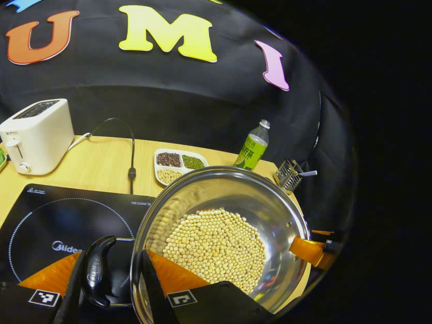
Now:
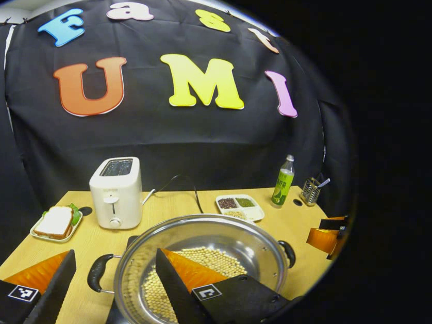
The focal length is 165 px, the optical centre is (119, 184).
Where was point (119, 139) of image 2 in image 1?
[58, 82]
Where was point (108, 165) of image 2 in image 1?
[33, 107]
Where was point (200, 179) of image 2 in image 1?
[145, 128]
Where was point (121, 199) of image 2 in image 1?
[24, 143]
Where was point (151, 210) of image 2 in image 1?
[77, 156]
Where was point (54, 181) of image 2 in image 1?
hidden
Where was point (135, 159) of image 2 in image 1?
[63, 100]
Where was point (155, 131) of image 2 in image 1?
[97, 74]
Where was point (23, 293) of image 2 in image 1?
on the gripper
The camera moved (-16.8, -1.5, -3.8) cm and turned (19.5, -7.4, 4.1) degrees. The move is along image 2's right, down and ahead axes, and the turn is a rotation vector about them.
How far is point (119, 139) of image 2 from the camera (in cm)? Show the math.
Match in image 1: (58, 82)
Lens distortion: too large to triangulate
Estimated depth ≈ 60.7 cm
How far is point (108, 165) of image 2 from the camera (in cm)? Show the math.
Match in image 1: (33, 107)
Lens distortion: too large to triangulate
Estimated depth ≈ 49.3 cm
